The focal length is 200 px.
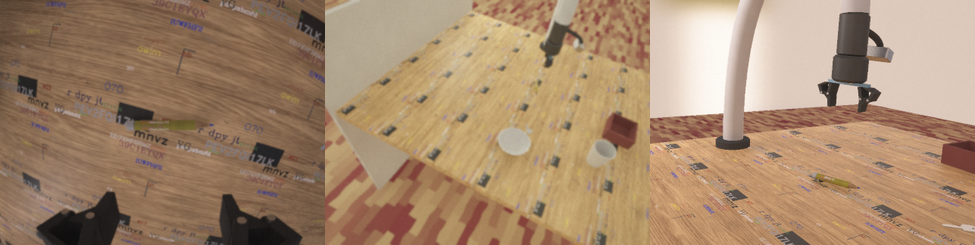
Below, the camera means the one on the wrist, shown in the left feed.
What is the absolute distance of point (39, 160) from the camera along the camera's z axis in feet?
1.03

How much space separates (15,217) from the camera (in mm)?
398

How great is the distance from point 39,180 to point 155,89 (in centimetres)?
28.5

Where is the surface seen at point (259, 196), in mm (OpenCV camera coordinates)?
(150, 115, 276)

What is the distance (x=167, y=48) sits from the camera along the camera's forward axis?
23.2 centimetres

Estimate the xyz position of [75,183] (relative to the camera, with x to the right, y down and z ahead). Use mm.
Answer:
(-151, 102, 317)

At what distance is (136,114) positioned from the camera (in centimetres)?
26.3

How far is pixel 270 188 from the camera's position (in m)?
0.27

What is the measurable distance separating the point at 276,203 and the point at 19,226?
2.012 feet

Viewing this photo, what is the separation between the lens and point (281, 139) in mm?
244

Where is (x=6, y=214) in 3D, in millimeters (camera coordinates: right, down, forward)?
(-439, 244, 406)

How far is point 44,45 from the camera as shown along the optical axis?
25.0cm

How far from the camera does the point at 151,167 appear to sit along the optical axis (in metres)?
0.28

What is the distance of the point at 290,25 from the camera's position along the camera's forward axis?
0.20m
